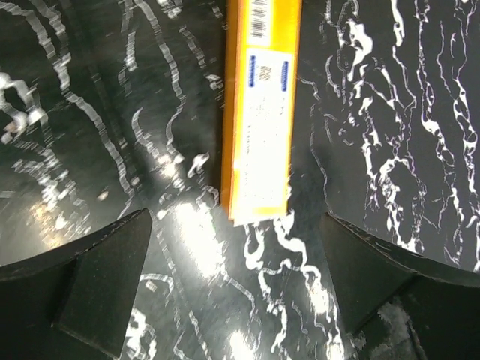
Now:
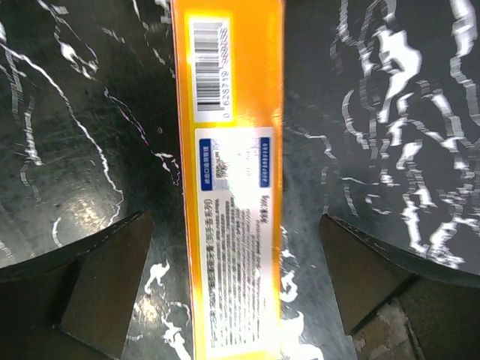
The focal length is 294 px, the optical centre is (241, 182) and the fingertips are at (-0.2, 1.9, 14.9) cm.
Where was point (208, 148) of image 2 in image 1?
[253, 61]
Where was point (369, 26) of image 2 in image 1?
[343, 17]
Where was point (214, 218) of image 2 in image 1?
[252, 106]
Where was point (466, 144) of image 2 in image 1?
[402, 105]
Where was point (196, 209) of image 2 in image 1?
[243, 97]
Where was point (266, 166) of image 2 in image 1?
[285, 79]
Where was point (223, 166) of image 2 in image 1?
[261, 74]
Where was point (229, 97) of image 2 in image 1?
[267, 32]
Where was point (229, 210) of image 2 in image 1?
[262, 104]
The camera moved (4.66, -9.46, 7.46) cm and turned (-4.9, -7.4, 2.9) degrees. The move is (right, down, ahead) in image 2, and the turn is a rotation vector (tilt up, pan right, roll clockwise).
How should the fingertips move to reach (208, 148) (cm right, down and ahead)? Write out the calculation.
Match in image 1: (253, 61)
Lens distortion: small
With the camera's turn undone = (253, 61) rotated by (4.9, 7.4, -2.9) degrees = (286, 27)
Parallax in y = 27 − 148 = -121 px
Pixels from centre = 27 − 182 = -155 px
Depth = (focal length × move down − pixels from centre × move ahead) / parallax = (294 × (-9.46) − (-155) × 7.46) / (-121) = (-2781.24 − (-1156.3)) / (-121) = -1624.94 / (-121) = 13.4 cm
Right of the camera = (x − centre x) × depth / focal length = (208 − 241) × 13.4 / 294 = -1.5 cm
Down from the camera = (y − centre y) × depth / focal length = (148 − 182) × 13.4 / 294 = -1.5 cm
From the fingertips = (right, down, depth) − fingertips = (-1.5, -1.5, 13.4) − (-0.2, 1.9, 14.9) = (-1.3, -3.4, -1.5) cm
Would the fingertips close on that exact spot? no
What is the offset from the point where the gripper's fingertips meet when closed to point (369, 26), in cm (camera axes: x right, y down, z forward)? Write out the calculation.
Match in image 1: (343, 17)
Lens distortion: small
With the camera's turn undone = (343, 17) rotated by (4.9, 7.4, -2.9) degrees = (385, -35)
Parallax in y = -35 − 26 = -61 px
Pixels from centre = -35 − 182 = -217 px
Depth = (focal length × move down − pixels from centre × move ahead) / parallax = (294 × (-9.46) − (-217) × 7.46) / (-61) = (-2781.24 − (-1618.82)) / (-61) = -1162.42 / (-61) = 19.1 cm
Right of the camera ≈ 8.4 cm
Down from the camera ≈ -10.4 cm
From the fingertips = (right, down, depth) − fingertips = (8.4, -10.4, 19.1) − (-0.2, 1.9, 14.9) = (8.6, -12.3, 4.2) cm
Would the fingertips close on that exact spot? no
